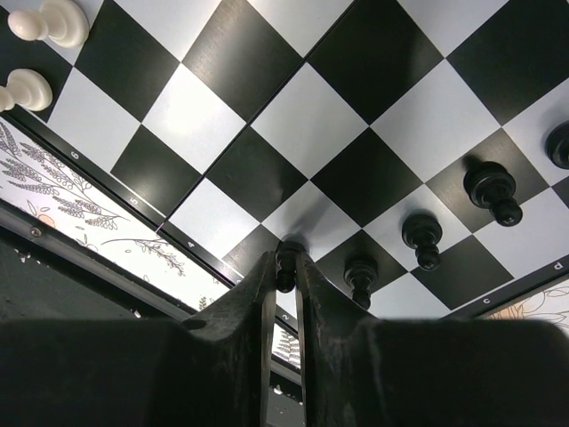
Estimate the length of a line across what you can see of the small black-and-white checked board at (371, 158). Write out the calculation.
Actual size ≈ 19.1 cm
Opposite edges: (74, 158), (547, 158)
Size in pixels = 547 − 74 = 473 px
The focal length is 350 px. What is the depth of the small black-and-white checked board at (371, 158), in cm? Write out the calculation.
Distance from the camera = focal length × actual size ÷ size in pixels = 350 × 19.1 ÷ 473 = 14.1 cm
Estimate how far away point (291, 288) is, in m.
0.147
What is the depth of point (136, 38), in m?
0.123
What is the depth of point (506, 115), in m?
0.116
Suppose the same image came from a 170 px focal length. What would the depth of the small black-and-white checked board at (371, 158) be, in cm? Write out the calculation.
Distance from the camera = focal length × actual size ÷ size in pixels = 170 × 19.1 ÷ 473 = 6.9 cm
